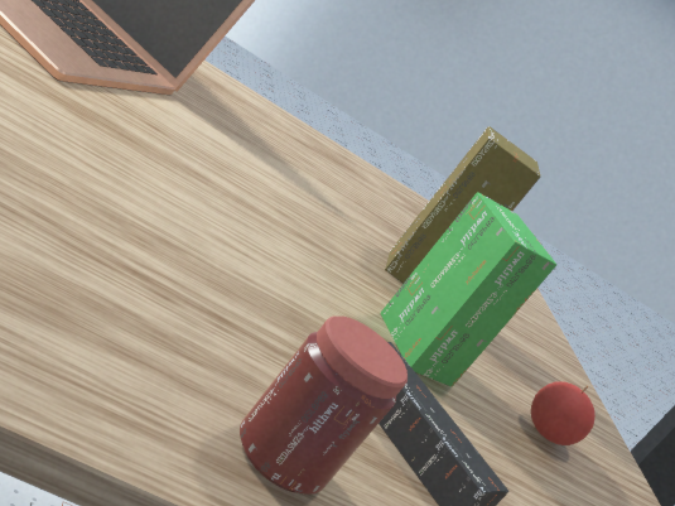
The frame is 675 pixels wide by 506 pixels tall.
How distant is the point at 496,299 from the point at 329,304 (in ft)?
0.548

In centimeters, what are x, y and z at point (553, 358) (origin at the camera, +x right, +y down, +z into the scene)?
(28.5, 14.0, 134.7)

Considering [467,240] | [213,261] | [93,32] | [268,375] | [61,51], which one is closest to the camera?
[268,375]

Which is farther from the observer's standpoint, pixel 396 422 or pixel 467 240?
pixel 467 240

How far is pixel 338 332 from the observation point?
0.702 m

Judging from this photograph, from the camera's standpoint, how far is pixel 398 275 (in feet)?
3.996

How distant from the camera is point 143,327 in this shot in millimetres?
778

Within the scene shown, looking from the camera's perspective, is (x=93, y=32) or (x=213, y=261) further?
(x=93, y=32)

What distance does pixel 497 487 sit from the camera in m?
0.837

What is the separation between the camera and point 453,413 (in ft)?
3.302

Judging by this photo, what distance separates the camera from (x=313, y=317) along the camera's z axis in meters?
0.984

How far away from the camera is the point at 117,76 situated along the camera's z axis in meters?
1.151

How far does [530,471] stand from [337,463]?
0.356 m

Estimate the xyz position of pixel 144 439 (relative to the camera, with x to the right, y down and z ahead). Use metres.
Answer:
(-0.126, 0.122, 0.668)

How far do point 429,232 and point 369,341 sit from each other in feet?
1.606

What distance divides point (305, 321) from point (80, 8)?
0.556 meters

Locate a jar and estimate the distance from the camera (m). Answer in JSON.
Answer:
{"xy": [322, 405], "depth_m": 0.688}

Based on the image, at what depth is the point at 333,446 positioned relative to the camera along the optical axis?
0.700 meters

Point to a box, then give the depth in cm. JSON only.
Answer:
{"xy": [440, 453], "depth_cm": 84.4}
